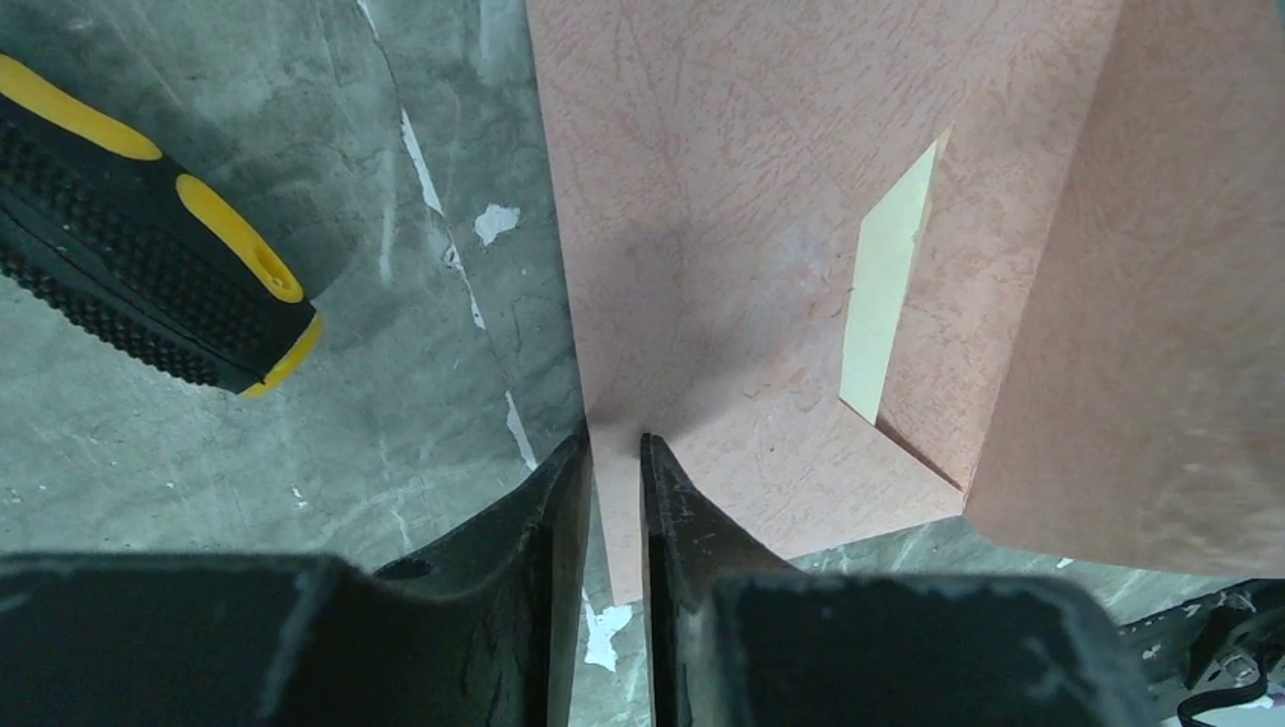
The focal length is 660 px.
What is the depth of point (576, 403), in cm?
14.5
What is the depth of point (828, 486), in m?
0.181
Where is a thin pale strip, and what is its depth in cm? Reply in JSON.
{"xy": [887, 288], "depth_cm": 14.6}
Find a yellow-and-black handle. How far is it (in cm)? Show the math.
Position in the image: (144, 256)
Opposite edges: (72, 322), (181, 167)
Size in the image = √((181 − 72)² + (322 − 167)²) = 189 px
Real size ≈ 2.5 cm
Distance from the camera = focal length × real size ÷ size in the image = 660 × 2.5 ÷ 189 = 8.7 cm
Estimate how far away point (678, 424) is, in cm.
15.4
